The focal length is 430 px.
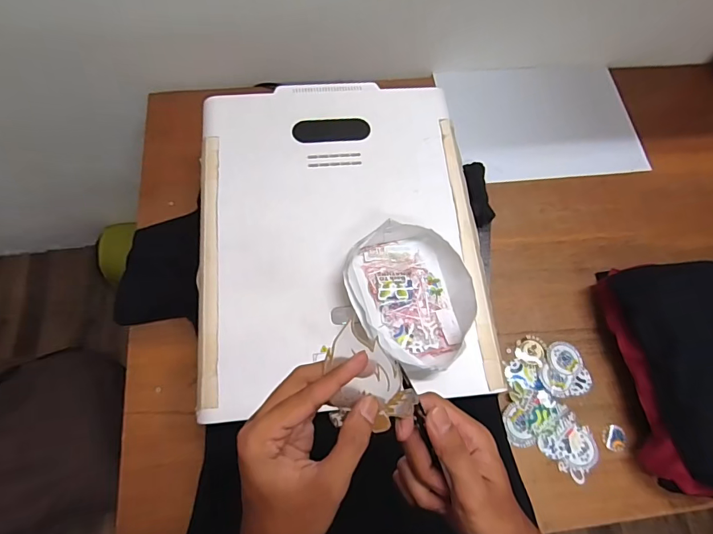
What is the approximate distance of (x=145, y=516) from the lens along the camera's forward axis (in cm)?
63.2

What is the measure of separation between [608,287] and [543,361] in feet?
0.55

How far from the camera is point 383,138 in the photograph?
0.68m

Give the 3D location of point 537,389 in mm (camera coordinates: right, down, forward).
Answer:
(307, 207, 724)

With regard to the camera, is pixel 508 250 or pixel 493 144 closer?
pixel 508 250

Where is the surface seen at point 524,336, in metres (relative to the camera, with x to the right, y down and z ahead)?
(0.298, 0.124, 0.761)

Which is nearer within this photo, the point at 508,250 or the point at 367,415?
the point at 367,415

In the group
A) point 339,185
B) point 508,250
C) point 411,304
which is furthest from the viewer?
point 508,250

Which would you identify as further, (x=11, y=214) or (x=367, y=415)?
(x=11, y=214)

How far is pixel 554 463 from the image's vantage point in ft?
2.27

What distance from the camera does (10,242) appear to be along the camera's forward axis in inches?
64.18

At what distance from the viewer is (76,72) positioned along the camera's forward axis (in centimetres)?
163.3

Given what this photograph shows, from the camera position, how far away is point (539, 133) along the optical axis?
1012 mm

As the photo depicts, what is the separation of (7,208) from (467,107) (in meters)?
1.66

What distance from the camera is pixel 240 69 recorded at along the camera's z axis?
2.09 metres

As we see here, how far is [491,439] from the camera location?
0.32 metres

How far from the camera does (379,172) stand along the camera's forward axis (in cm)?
66.0

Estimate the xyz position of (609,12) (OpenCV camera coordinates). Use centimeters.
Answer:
(55.0, -55.4, 93.1)

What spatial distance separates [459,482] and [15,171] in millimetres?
1902

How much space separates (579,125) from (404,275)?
0.65 metres

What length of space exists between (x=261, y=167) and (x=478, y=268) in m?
0.36

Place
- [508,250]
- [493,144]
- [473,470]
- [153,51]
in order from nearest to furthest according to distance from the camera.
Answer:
[473,470]
[508,250]
[493,144]
[153,51]

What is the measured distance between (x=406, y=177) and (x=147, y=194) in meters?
0.50
